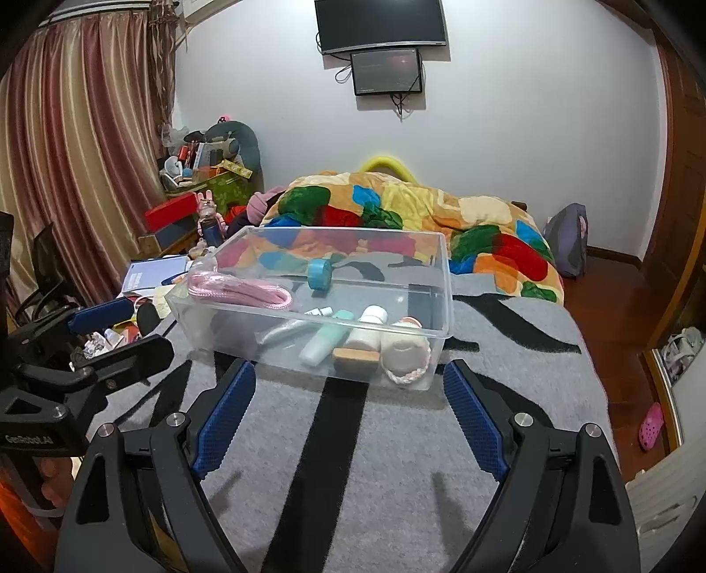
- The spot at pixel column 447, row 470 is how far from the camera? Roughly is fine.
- Depth: 0.15 m.
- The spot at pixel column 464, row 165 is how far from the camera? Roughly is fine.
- Depth: 1.42 m.
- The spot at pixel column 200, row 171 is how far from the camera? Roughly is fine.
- Depth: 1.50 m.
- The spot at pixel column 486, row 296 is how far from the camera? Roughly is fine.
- Depth: 0.30 m.
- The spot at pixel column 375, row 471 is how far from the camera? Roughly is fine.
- Depth: 0.16 m.
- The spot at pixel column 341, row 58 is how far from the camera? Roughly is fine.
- Depth: 1.17 m.
